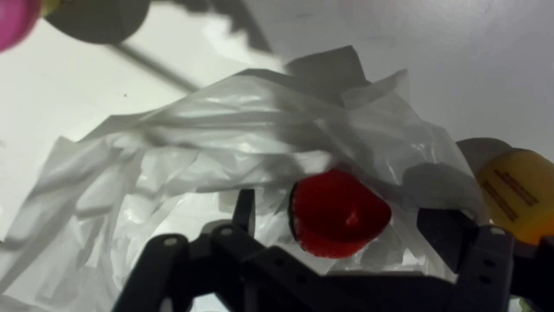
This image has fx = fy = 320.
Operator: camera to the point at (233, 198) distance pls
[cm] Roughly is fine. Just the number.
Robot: 17
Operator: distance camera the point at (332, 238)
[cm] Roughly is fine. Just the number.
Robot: 15
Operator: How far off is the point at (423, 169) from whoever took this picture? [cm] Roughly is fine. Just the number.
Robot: 15
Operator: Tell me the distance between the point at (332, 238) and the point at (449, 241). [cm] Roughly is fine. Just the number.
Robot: 5
